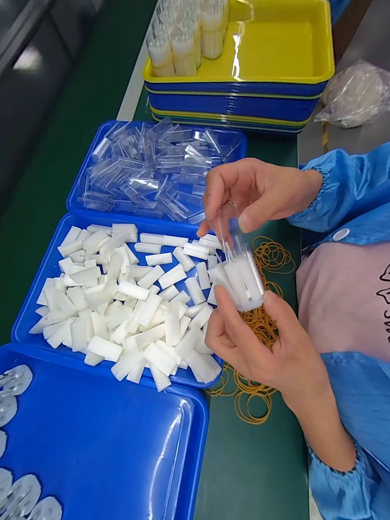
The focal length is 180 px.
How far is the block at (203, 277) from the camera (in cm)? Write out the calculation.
Edges: (200, 262), (206, 289)
True size ≈ 4.8 cm
Size in pixels = √((206 − 200)² + (289 − 262)²) = 28 px
Distance = focal length × true size / size in pixels = 180 × 4.8 / 28 = 30.9 cm
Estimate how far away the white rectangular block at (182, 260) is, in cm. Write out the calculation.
Edges: (175, 247), (191, 269)
True size ≈ 4.8 cm
Size in pixels = √((191 − 175)² + (269 − 247)²) = 27 px
Distance = focal length × true size / size in pixels = 180 × 4.8 / 27 = 32.0 cm
